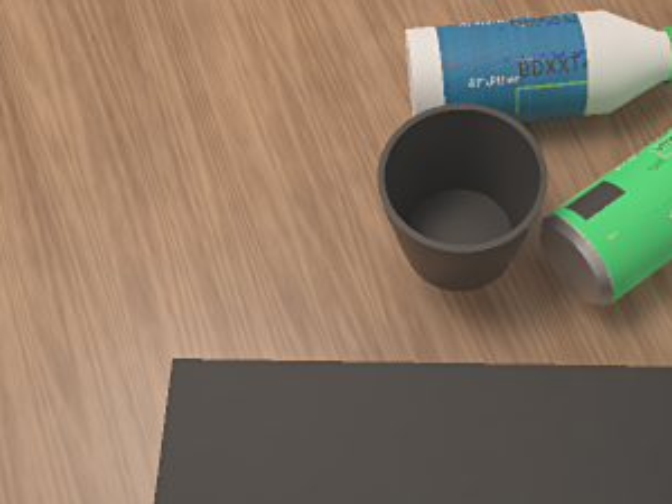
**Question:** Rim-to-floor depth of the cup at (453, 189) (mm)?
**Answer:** about 62 mm

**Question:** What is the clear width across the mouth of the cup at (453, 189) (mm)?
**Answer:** about 73 mm

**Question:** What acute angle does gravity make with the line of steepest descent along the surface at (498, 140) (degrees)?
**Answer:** about 8 deg

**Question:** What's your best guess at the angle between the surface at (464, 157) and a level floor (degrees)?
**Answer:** about 81 deg

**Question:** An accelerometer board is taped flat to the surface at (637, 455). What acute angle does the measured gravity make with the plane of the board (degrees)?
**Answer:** about 90 deg

